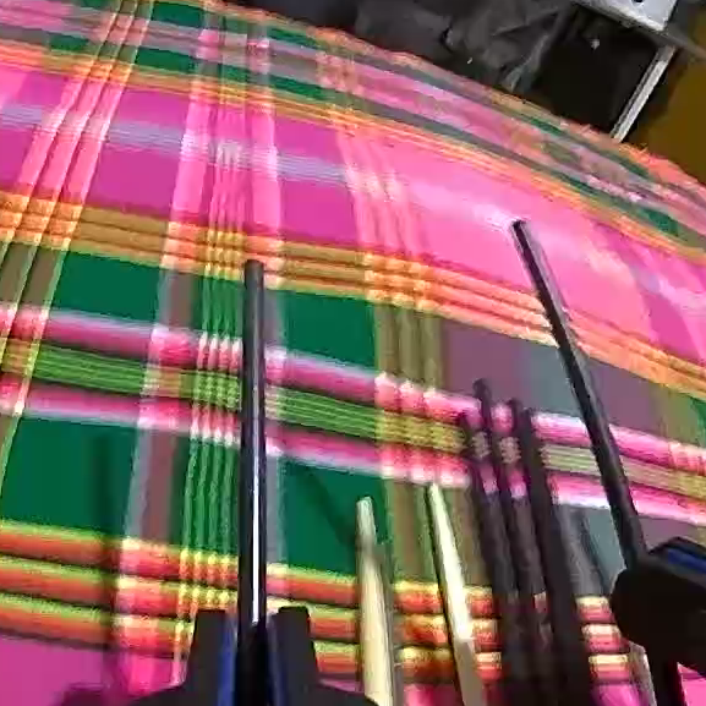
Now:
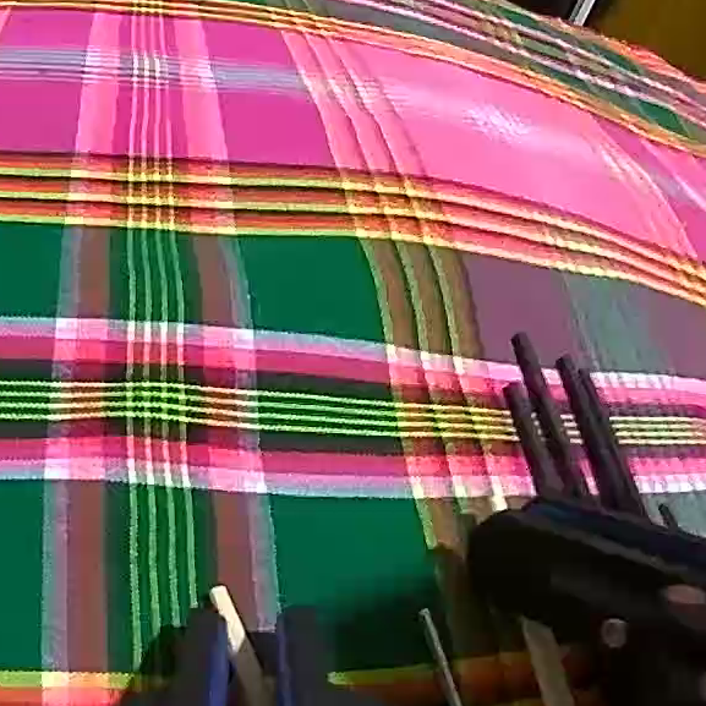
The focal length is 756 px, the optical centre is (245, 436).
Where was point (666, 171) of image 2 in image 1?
[647, 269]
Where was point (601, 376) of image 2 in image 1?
[542, 417]
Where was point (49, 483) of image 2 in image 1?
[140, 432]
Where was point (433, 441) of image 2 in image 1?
[402, 443]
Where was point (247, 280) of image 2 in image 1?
[285, 320]
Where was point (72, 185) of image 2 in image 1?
[168, 238]
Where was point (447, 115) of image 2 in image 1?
[458, 211]
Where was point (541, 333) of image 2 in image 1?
[500, 382]
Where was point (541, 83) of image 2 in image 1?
[549, 188]
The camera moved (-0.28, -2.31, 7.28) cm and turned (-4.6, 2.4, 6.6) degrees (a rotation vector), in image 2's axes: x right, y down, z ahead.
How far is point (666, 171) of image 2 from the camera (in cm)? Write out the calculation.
In image 1: (647, 269)
Lens distortion: too large to triangulate
Depth ≈ 30.6 cm
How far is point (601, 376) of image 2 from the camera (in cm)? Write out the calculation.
In image 1: (542, 417)
Lens distortion: too large to triangulate
Depth ≈ 19.4 cm
